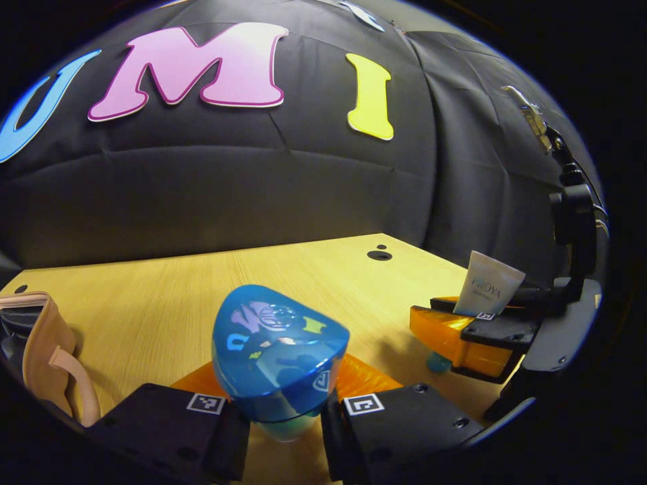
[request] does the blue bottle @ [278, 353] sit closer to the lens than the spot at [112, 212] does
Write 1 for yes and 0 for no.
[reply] 1
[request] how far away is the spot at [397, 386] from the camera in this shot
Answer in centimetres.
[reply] Approx. 7.8 cm
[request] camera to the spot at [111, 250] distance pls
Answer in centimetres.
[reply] Approx. 29.7 cm
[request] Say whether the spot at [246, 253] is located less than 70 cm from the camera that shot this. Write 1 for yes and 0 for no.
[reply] 1
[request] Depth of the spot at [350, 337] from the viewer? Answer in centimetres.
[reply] Approx. 22.4 cm
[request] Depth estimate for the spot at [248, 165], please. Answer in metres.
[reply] Approx. 0.361 m
